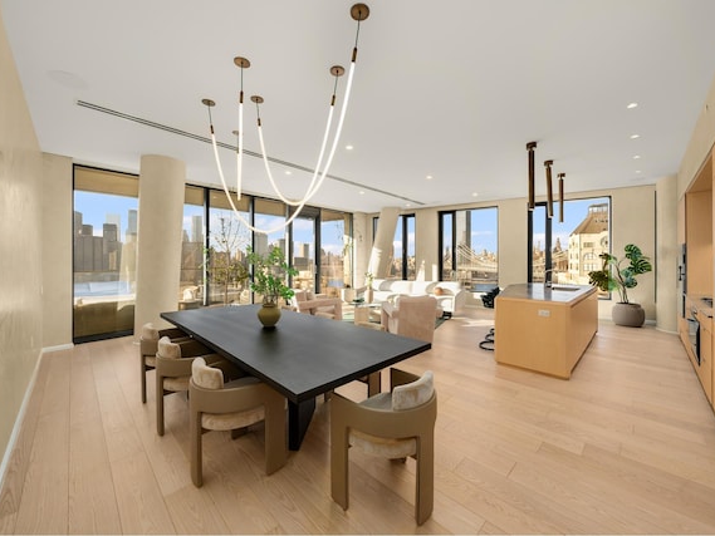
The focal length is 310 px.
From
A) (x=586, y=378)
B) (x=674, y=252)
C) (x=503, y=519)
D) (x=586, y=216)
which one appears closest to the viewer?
(x=503, y=519)

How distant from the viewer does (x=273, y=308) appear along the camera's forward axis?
2842mm

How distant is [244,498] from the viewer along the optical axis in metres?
1.76

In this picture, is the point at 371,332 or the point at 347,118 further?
the point at 347,118

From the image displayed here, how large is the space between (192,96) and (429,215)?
7431 millimetres

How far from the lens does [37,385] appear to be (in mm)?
3389

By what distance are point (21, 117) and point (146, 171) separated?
70.6 inches

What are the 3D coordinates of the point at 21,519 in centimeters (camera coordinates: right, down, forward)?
(-178, 133, 167)

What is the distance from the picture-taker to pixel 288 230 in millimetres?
8180

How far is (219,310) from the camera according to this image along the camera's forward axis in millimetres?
3742

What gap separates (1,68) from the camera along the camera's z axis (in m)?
2.19

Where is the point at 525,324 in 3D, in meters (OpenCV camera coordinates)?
(2.10, 0.70, 3.76)

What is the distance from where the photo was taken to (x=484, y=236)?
28.1 feet

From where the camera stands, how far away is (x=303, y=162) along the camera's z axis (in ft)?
16.6

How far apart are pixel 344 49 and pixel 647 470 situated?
3.63m

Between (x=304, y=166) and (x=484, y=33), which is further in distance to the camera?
(x=304, y=166)

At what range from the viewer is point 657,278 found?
597cm

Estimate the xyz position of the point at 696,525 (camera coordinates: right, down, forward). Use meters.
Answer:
(1.76, 1.34, 1.55)

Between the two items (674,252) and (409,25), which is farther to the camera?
(674,252)

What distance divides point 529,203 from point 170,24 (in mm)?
4249

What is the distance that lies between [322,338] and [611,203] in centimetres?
761

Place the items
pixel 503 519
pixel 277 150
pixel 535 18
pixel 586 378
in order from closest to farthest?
pixel 503 519 < pixel 535 18 < pixel 586 378 < pixel 277 150

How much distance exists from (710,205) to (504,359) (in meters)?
3.49
